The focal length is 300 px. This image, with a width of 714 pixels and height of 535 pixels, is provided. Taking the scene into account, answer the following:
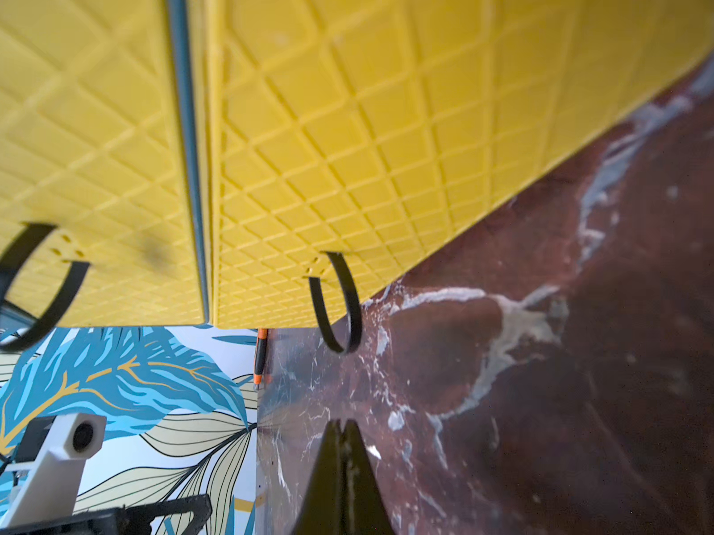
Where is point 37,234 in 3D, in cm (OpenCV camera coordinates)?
(-7.4, -0.7, 6.5)

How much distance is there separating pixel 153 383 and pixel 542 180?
2.241 ft

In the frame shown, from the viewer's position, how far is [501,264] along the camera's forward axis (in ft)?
0.283

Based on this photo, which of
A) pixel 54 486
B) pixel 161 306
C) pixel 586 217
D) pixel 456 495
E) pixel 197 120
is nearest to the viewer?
pixel 197 120

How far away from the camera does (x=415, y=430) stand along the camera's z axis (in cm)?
11.7

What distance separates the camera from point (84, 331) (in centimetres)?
53.2

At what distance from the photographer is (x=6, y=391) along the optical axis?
0.463 m

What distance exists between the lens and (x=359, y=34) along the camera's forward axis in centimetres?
3.8

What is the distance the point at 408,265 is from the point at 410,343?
1.25 inches

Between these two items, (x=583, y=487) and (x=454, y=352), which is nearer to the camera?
(x=583, y=487)

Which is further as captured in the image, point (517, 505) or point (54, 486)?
point (54, 486)

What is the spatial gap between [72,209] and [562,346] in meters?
0.113

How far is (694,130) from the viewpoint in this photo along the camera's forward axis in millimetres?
54

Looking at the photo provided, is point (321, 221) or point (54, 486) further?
point (54, 486)

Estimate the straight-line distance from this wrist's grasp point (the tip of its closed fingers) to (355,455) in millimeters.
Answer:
19

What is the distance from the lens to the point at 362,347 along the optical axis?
0.163 meters

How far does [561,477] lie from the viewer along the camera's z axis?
70 mm

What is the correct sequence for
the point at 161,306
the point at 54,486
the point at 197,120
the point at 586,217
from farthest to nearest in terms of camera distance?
1. the point at 54,486
2. the point at 161,306
3. the point at 586,217
4. the point at 197,120

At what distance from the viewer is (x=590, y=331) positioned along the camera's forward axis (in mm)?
66

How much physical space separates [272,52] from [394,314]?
11.1 centimetres

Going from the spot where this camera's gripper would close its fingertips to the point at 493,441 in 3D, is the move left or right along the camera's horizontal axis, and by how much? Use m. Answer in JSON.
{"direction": "right", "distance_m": 0.043}

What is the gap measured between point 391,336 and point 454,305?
0.042 metres

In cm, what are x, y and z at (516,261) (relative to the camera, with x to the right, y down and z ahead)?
(4.2, -0.2, 8.2)

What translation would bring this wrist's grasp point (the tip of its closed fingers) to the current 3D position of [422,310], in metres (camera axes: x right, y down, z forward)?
(0.030, -0.034, 0.022)

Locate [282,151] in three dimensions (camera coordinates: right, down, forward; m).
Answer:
(-0.014, -0.020, 0.054)

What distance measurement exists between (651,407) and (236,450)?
2.201 ft

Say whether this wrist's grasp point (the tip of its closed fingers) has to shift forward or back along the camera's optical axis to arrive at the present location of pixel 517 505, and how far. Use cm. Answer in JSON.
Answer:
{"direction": "back", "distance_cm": 1.7}
